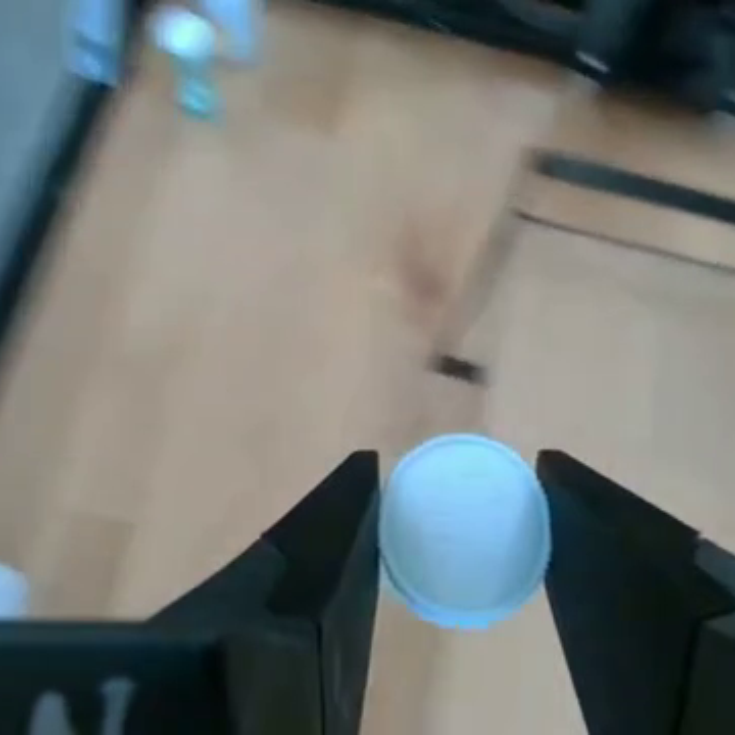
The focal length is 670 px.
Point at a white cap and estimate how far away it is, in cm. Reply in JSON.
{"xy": [464, 503], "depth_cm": 9.7}
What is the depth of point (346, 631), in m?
0.071
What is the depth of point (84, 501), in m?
0.346
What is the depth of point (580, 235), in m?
0.259
